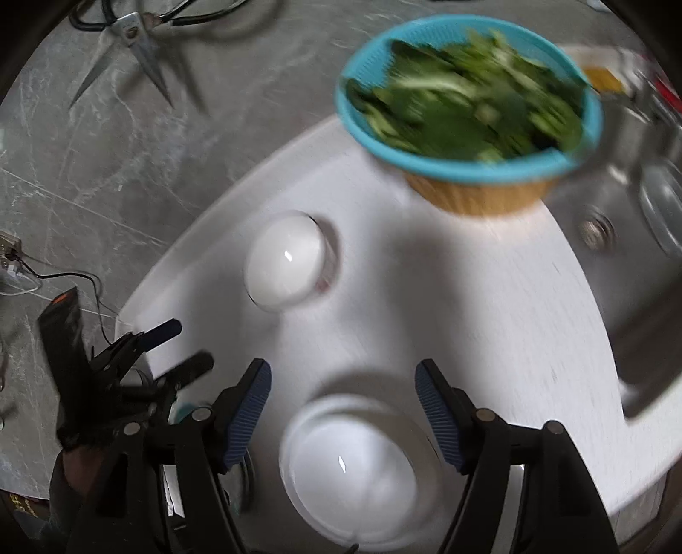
- Say the depth of the point at (x=183, y=335).
(A) 67.9 cm (B) 44.7 cm
- (B)
- camera-to-point at (x=231, y=209) minus camera-to-point at (x=163, y=139)?
(A) 33.8 cm (B) 16.1 cm (C) 23.3 cm (D) 11.2 cm
- (B)
- In this picture, how far from the camera is the point at (x=509, y=287)?
(A) 21.7 cm (B) 31.9 cm
- (A)
- Tell me the distance from the camera to the point at (x=237, y=504).
(A) 17.7 cm (B) 25.8 cm (C) 12.1 cm
- (B)
- How far away from the viewer does the point at (x=441, y=385) sit?
(A) 8.9 cm (B) 13.7 cm
- (A)
- Range to the point at (x=513, y=384)?
(A) 34.1 cm (B) 19.0 cm
- (B)
